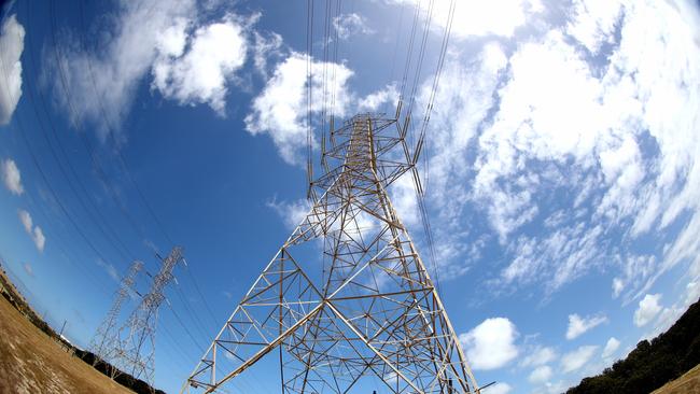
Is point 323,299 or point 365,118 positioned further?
point 365,118

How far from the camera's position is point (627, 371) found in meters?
42.2

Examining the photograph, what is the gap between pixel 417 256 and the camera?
12.7m

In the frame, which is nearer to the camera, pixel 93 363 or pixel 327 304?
pixel 327 304

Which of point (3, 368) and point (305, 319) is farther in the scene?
point (305, 319)

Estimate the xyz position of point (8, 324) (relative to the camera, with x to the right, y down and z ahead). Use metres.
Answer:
(-11.74, 4.38, 11.03)

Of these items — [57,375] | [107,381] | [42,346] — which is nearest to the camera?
[57,375]

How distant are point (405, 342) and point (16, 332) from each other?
13.9m

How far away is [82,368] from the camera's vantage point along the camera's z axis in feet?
59.5

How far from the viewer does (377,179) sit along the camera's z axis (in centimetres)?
1602

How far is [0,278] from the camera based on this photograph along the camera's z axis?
24125 millimetres

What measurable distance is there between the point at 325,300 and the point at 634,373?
48.7 meters

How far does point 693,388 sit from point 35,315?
165 feet

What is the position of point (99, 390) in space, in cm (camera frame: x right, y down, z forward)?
(-879, 678, 1127)

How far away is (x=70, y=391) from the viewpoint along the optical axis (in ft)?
31.0

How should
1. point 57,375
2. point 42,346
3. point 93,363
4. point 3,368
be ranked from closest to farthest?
point 3,368 < point 57,375 < point 42,346 < point 93,363

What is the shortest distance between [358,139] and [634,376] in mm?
45772

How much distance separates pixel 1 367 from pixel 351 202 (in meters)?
11.9

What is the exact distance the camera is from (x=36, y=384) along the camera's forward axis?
27.0ft

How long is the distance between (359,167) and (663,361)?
4380cm

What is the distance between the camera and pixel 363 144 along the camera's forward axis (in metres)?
18.2

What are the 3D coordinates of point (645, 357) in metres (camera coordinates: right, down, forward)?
(38.19, 20.80, 41.50)

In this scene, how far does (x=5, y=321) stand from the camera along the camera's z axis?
1130 centimetres
